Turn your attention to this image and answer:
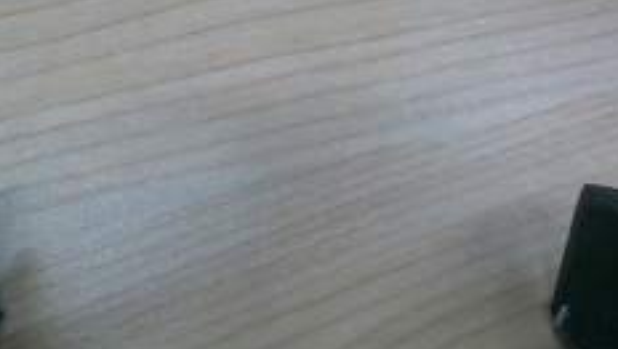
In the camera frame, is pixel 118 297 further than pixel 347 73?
No

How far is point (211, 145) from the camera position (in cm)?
10.9

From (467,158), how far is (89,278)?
73mm

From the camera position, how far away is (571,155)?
12.0 centimetres

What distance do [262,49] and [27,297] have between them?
0.066 m

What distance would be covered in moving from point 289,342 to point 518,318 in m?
0.039

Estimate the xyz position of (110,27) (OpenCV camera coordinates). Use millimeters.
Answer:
(-42, -31, 117)

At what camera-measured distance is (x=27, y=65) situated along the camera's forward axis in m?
0.110

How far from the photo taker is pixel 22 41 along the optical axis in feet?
0.367

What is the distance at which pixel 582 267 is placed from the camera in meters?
0.087

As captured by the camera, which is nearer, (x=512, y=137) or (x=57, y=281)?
(x=57, y=281)

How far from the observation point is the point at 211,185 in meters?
0.105

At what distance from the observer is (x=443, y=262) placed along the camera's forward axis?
0.348 feet

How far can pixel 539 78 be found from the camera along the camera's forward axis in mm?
127

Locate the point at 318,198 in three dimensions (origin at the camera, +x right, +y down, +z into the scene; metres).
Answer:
(0.001, 0.004, 0.108)

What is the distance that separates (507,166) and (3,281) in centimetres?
9.4

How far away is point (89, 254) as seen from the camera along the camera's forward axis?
0.096 m

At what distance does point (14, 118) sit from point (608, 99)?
118 millimetres

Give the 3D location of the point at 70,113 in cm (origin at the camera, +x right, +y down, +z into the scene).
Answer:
(-4.6, -1.2, 10.7)
